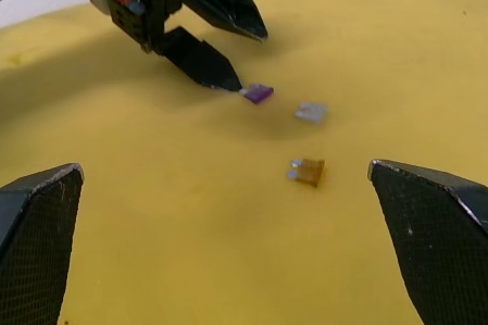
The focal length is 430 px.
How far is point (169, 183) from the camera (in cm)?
24.2
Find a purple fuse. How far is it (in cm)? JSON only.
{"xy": [258, 92], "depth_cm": 29.7}
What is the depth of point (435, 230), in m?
0.08
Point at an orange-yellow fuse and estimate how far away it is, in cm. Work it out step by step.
Location: (305, 171)
Edge pixels: (290, 163), (321, 174)
Apparent size = sqrt((321 - 290)^2 + (174 - 163)^2) = 33 px
True size ≈ 1.8 cm
Depth = focal length * true size / apparent size = 430 * 1.8 / 33 = 23.5 cm
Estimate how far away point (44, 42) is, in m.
0.37
